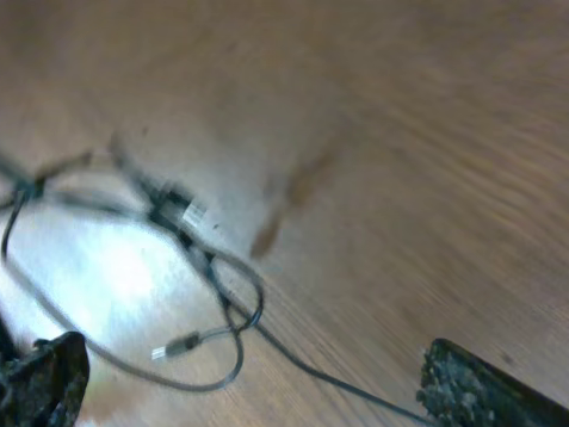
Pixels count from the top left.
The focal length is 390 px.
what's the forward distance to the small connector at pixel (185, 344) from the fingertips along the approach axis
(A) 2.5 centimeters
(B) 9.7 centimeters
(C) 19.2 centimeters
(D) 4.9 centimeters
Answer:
C
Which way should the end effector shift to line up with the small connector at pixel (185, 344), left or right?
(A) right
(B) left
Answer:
B
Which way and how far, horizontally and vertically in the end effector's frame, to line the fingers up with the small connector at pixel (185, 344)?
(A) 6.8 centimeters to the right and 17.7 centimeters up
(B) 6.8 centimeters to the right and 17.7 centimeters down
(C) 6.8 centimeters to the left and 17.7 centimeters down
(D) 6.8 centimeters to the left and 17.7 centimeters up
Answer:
C
